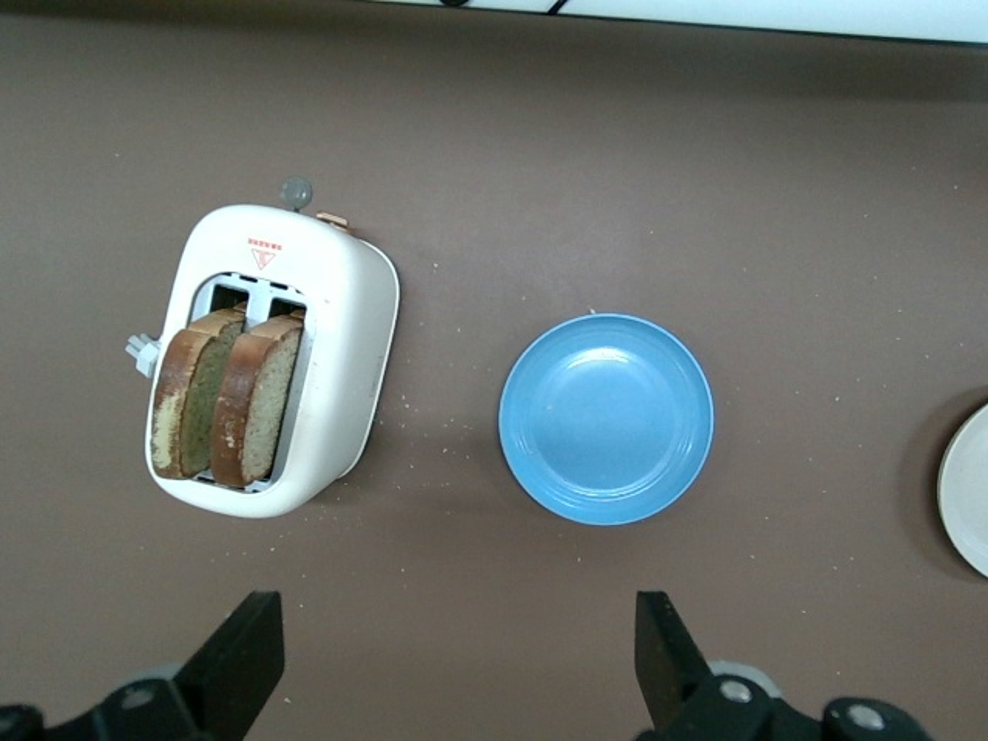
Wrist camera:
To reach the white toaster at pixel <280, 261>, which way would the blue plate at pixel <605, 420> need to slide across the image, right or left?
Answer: left
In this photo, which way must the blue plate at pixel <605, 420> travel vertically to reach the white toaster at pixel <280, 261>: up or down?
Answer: up
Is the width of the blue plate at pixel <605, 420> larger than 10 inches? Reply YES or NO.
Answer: NO
